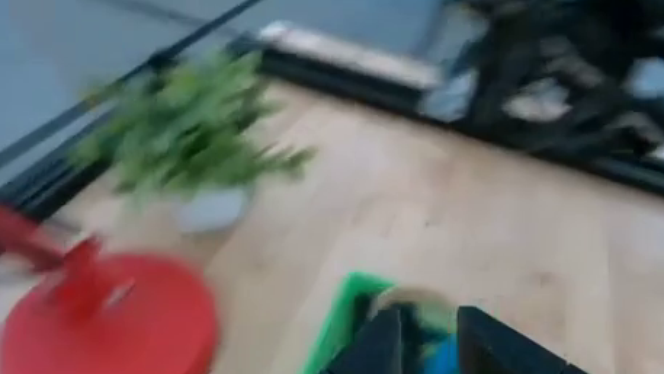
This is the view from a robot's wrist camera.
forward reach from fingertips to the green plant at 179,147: 25.1 cm
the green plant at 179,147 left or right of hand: left
